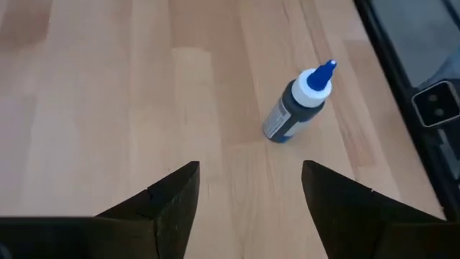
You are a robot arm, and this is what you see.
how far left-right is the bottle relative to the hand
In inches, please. Right: 1.7 inches.
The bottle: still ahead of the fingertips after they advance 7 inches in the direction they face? No.
